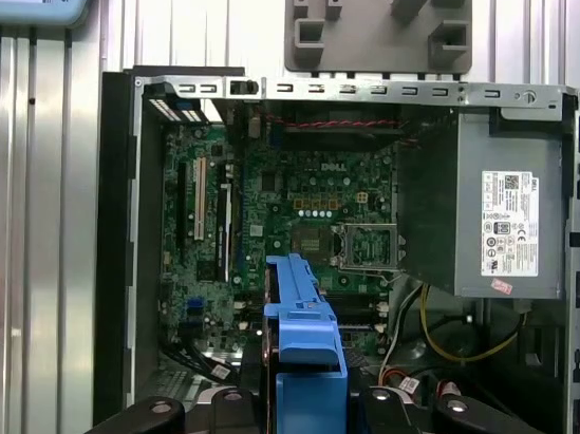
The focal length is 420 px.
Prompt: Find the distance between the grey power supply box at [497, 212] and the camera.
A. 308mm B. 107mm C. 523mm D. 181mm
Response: A

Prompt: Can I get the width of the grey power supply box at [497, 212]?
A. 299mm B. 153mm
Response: B

